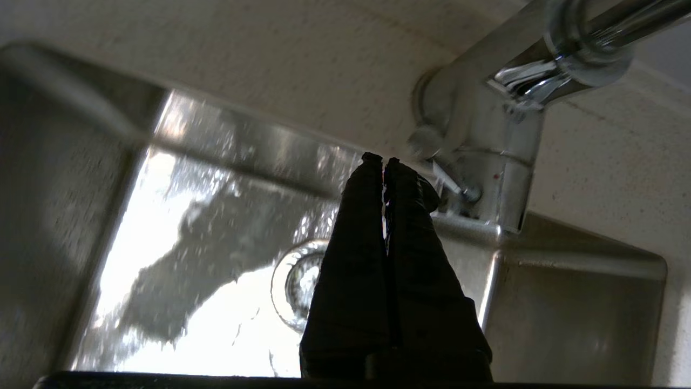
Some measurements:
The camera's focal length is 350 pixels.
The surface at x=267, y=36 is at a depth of 21 centimetres.
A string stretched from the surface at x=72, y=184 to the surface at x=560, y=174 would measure 39 centimetres.
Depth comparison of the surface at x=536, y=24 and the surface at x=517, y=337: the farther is the surface at x=517, y=337.
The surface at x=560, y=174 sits 26 centimetres from the camera.
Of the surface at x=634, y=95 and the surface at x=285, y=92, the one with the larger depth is the surface at x=634, y=95.
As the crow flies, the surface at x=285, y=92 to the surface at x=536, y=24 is 14 centimetres.
